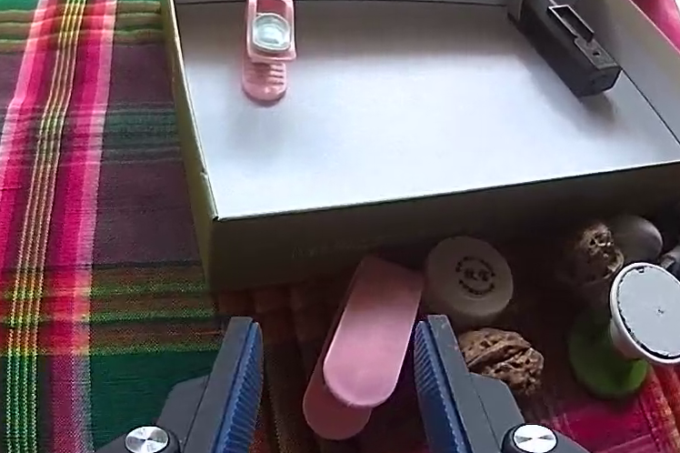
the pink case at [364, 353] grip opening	2 cm
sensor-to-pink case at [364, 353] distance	13 cm
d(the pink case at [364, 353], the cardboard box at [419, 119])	11 cm
